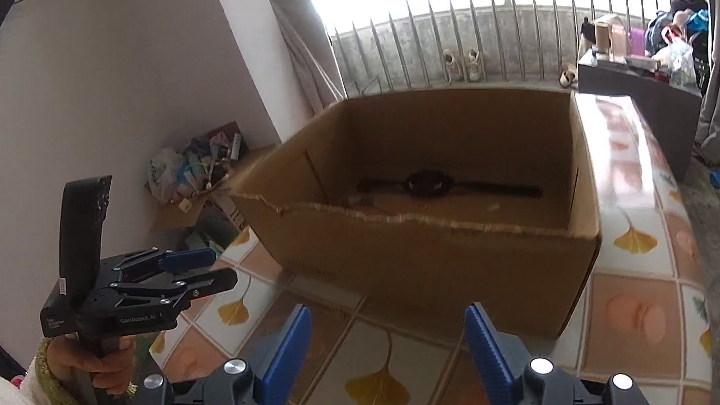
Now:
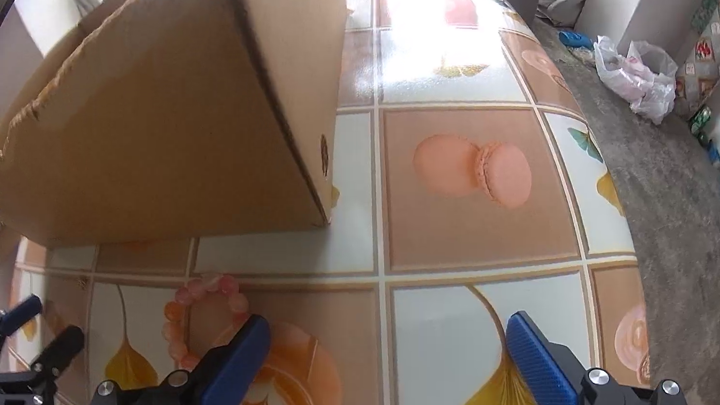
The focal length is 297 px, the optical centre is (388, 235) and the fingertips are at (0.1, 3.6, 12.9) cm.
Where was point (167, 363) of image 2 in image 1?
[424, 392]
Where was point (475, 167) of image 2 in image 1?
[637, 317]
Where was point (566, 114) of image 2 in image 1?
[694, 286]
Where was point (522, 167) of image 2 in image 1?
[661, 321]
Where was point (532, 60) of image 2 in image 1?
[682, 241]
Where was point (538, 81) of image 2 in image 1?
[683, 259]
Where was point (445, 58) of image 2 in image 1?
[629, 235]
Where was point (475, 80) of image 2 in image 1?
[645, 256]
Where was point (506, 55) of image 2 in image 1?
[667, 236]
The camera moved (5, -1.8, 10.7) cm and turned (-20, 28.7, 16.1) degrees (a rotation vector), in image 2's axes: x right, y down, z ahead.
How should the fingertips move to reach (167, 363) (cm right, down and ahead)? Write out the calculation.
Match in image 1: (424, 392)
Lens distortion: too large to triangulate
Depth ≈ 10.4 cm
Right of the camera ≈ -10.7 cm
Down from the camera ≈ 6.2 cm
Offset = (right, down, depth) − fingertips = (-10.7, 6.2, 10.4) − (0.1, 3.6, 12.9) = (-10.8, 2.6, -2.5) cm
Would the fingertips close on that exact spot? no
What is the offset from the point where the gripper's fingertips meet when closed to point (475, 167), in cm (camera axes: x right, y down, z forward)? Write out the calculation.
Match in image 1: (637, 317)
Lens distortion: too large to triangulate
Depth ≈ 13.7 cm
Right of the camera ≈ 4.2 cm
Down from the camera ≈ -3.3 cm
Offset = (right, down, depth) − fingertips = (4.2, -3.3, 13.7) − (0.1, 3.6, 12.9) = (4.1, -6.9, 0.8) cm
Would the fingertips close on that exact spot? no
